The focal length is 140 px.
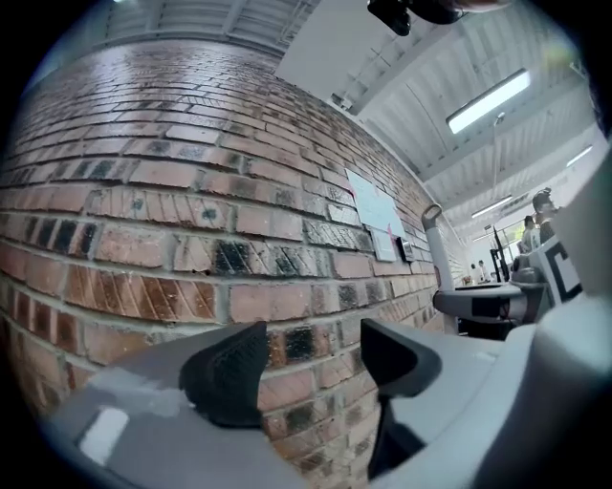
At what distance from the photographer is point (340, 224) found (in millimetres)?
315

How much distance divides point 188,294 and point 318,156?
437 millimetres

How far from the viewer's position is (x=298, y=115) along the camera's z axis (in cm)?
43.1

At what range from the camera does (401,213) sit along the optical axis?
577 millimetres

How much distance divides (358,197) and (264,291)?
1.196 feet

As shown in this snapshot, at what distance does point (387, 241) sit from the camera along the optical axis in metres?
0.391

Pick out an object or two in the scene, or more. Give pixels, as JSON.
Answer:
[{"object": "broom handle", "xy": [436, 252]}]

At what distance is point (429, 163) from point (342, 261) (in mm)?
2523

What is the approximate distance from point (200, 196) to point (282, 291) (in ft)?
0.611

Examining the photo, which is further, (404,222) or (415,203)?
(415,203)

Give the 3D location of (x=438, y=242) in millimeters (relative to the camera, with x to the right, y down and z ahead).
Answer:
(169, -9, 154)

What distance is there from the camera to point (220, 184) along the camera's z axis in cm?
19.8

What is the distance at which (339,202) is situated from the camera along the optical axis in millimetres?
343

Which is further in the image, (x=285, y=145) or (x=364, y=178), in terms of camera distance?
(x=364, y=178)

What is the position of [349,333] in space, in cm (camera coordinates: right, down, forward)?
(6.9, 15.0, 22.9)

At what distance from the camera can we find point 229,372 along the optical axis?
0.155 feet

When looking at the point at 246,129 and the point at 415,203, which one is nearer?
the point at 246,129

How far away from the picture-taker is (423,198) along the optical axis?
1180mm
